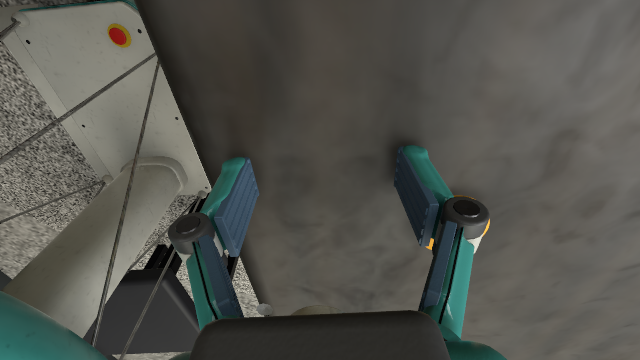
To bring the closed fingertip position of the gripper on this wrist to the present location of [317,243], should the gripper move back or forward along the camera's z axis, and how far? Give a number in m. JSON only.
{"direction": "forward", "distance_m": 0.042}

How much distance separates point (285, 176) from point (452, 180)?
0.091 meters

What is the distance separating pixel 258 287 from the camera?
21.2 centimetres

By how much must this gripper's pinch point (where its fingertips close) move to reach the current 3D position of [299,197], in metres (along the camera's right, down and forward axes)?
(-0.014, 0.010, 0.018)

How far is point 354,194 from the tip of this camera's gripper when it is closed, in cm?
2.5

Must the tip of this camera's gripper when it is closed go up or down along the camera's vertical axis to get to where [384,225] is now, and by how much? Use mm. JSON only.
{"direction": "down", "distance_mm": 28}

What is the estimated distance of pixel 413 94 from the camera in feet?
0.390

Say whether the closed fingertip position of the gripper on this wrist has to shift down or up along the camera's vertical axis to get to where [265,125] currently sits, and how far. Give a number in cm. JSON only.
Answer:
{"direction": "up", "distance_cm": 2.6}

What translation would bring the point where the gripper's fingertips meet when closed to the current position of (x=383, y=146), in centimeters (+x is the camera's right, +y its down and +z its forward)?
(2.9, -1.7, -0.2)

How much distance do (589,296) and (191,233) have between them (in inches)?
11.85

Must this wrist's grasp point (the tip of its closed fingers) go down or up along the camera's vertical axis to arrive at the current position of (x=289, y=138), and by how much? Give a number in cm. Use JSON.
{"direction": "up", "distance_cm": 2.0}

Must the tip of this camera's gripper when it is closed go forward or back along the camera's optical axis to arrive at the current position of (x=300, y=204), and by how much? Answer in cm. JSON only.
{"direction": "forward", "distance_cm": 2.1}

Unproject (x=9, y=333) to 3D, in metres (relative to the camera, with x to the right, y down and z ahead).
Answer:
(-0.252, 0.124, 0.219)

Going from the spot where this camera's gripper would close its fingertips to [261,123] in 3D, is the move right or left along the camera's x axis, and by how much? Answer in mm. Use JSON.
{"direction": "left", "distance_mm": 30}

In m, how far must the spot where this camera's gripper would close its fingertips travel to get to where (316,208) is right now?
0.029

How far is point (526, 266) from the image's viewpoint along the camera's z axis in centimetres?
19.4

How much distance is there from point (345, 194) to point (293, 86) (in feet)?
0.217

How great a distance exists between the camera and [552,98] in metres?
0.120

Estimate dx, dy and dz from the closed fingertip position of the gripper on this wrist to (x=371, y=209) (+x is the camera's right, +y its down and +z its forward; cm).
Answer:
(2.8, 1.8, 2.4)

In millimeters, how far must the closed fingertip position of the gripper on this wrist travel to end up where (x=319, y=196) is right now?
20
